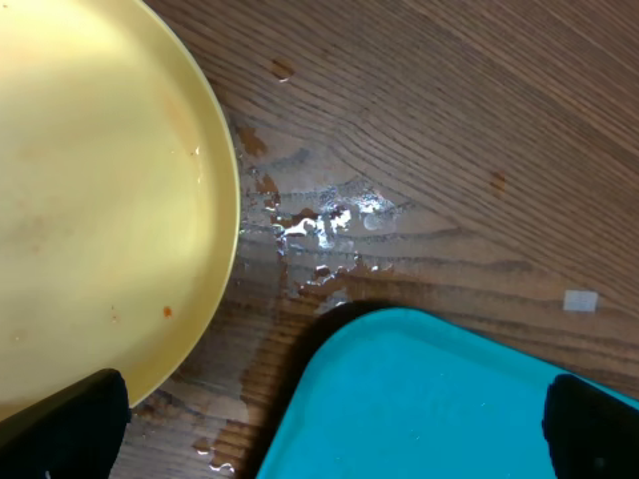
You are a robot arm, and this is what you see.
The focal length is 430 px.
Q1. Which way should you move, and how far in each direction, so you point directly at the round pale yellow-green plate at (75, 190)? Answer in centimeters.
A1. left 10.4 centimetres, then up 1.5 centimetres

Q2. How deep is the round pale yellow-green plate relative to the fingertips, in the gripper's pointing direction? Answer in centimeters.
A2. 9.2 centimetres

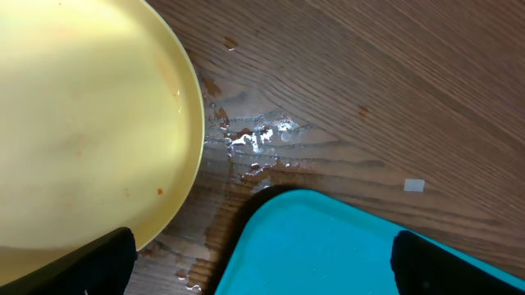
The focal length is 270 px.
Q3. Which way should you move, and how far in each direction, so you point directly at the round pale yellow-green plate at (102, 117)? Answer in centimeters.
A3. left 10.4 centimetres, then up 1.5 centimetres

Q4. How deep is the round pale yellow-green plate relative to the fingertips, in the gripper's pointing direction? Answer in centimeters.
A4. 9.2 centimetres

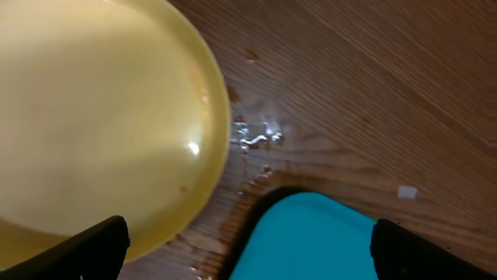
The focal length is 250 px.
Q5. Which way should you move, and how far in each direction, so you point directly at the round pale yellow-green plate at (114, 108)? Answer in centimeters.
A5. left 9.4 centimetres, then up 1.5 centimetres

Q6. How deep is the round pale yellow-green plate relative to the fingertips, in the gripper's pointing direction? Answer in centimeters.
A6. 9.6 centimetres

